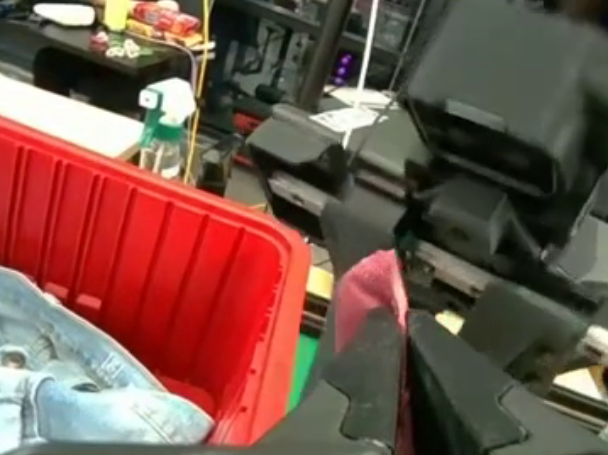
Depth estimate for pixel (11, 41), please. [cm] A rough figure will do.

Roughly 181 cm.

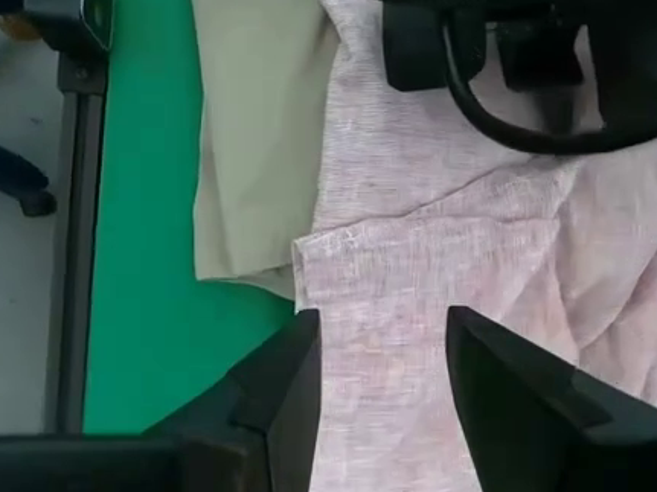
Depth estimate for pixel (368, 78), please. [cm] A rough figure will do.

Roughly 24 cm.

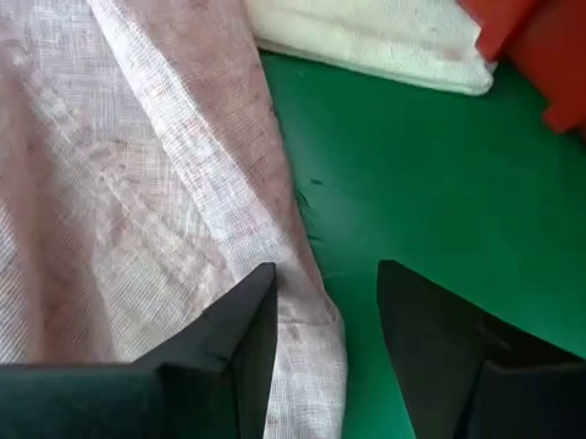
Depth estimate for pixel (261, 335), please. [cm] A rough figure will do.

Roughly 9 cm.

